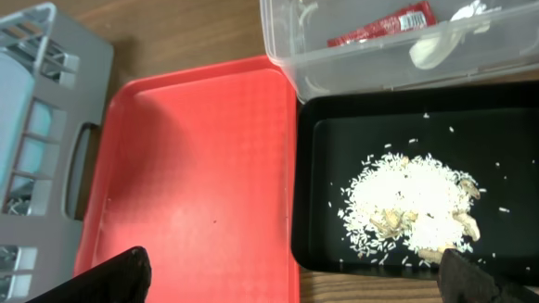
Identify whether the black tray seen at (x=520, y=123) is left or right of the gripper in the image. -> Right.
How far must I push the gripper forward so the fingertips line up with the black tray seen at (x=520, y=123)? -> Approx. 22.5 centimeters.
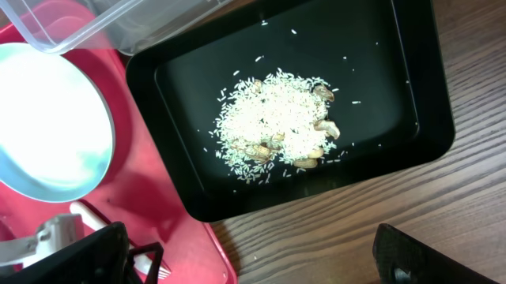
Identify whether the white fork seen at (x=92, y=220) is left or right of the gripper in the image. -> Left.
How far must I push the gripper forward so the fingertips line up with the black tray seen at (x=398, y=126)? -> Approx. 17.7 centimeters.
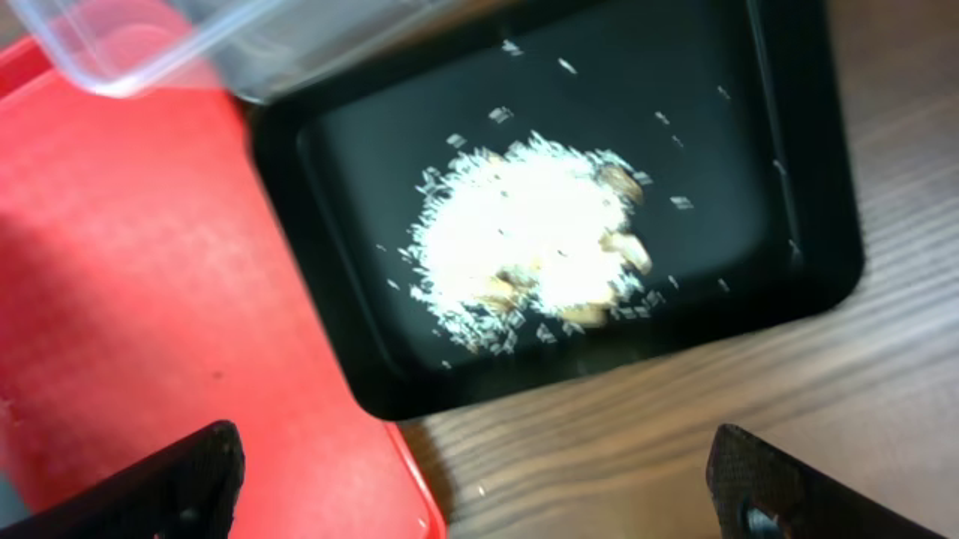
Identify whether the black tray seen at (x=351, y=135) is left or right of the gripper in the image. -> Left.
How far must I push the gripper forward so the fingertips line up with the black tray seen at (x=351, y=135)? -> Approx. 20.8 centimeters.
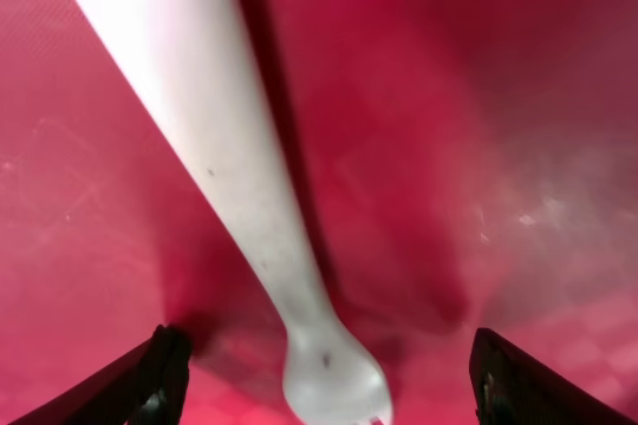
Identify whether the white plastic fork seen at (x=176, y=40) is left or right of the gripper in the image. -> Left.
